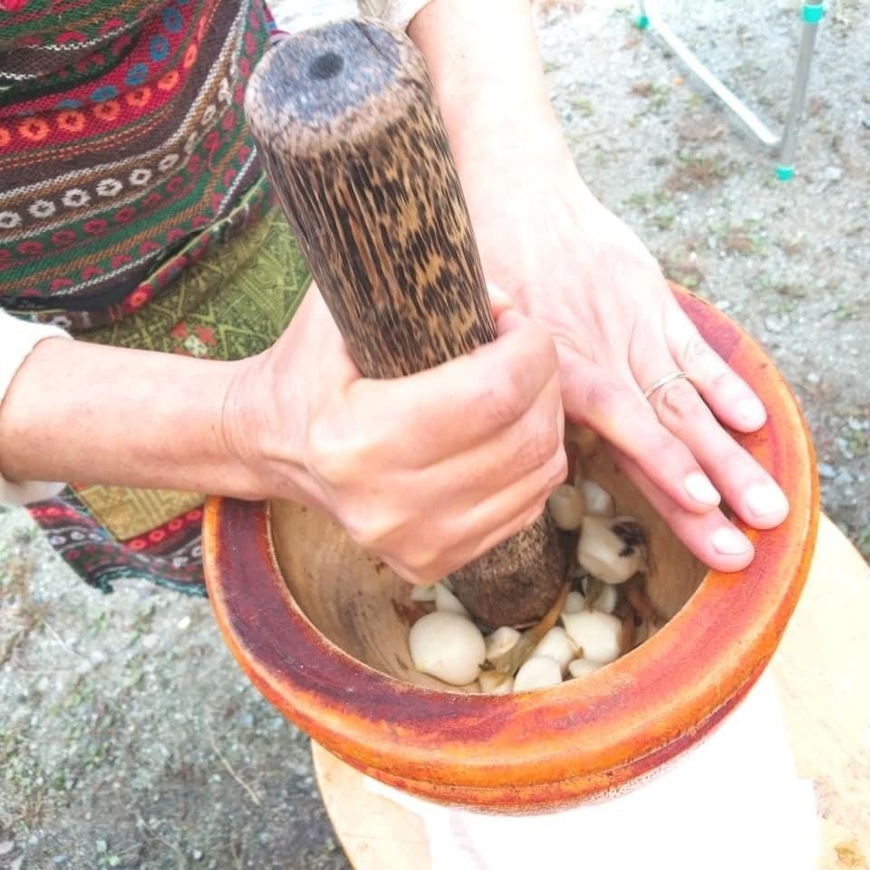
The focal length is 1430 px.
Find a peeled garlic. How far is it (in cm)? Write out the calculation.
Pixel: (447, 647)
Endpoints: (413, 624), (479, 669)
Size in pixels = sqrt((479 - 413)**2 + (669 - 624)**2) = 80 px
Actual size ~ 3.2 cm
Depth = focal length * actual size / size in pixels = 1430 * 3.2 / 80 = 57.2 cm
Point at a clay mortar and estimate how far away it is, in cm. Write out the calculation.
Pixel: (517, 738)
Endpoints: (254, 679), (802, 584)
Size in pixels = sqrt((802 - 254)**2 + (679 - 584)**2) = 556 px
Actual size ~ 19.0 cm
Depth = focal length * actual size / size in pixels = 1430 * 19.0 / 556 = 48.9 cm
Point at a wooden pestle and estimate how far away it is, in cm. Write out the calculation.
Pixel: (390, 241)
Endpoints: (313, 33), (530, 622)
Size in pixels = sqrt((530 - 313)**2 + (622 - 33)**2) = 628 px
Actual size ~ 18.0 cm
Depth = focal length * actual size / size in pixels = 1430 * 18.0 / 628 = 41.0 cm
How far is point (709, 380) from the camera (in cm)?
54.2
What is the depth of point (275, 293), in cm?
69.7
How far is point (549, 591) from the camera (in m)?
0.595
